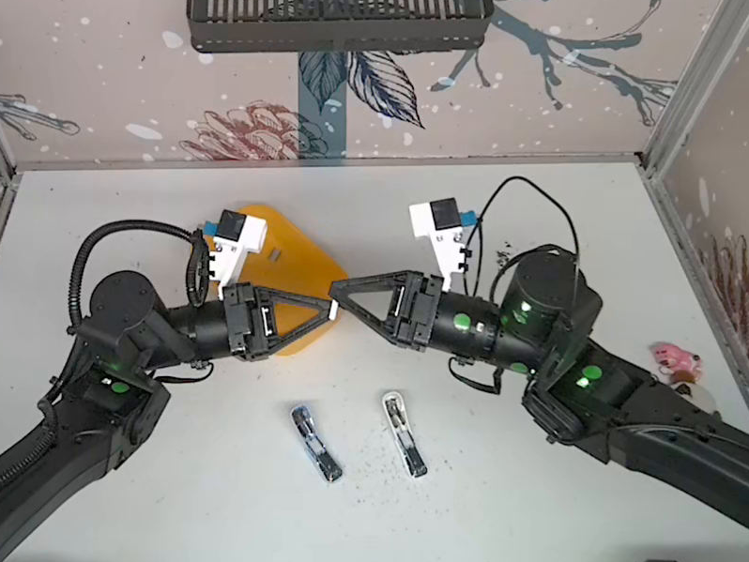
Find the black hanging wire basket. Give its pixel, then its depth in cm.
(280, 1), 108.1 cm
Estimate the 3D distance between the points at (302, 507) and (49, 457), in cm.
42.7
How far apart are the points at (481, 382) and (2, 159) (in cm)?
97.1
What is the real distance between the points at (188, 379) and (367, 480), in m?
0.34
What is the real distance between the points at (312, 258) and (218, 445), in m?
0.33
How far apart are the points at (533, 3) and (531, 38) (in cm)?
7.0
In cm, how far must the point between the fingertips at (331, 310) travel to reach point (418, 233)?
11.3
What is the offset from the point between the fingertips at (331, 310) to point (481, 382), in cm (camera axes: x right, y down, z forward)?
13.6, 6.2, -3.9
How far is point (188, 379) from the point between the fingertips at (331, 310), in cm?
15.5
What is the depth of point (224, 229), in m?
0.68
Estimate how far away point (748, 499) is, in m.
0.47
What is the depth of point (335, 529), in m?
0.84
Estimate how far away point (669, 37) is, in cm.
107.5
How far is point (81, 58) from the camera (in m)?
1.11
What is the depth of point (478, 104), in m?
1.20
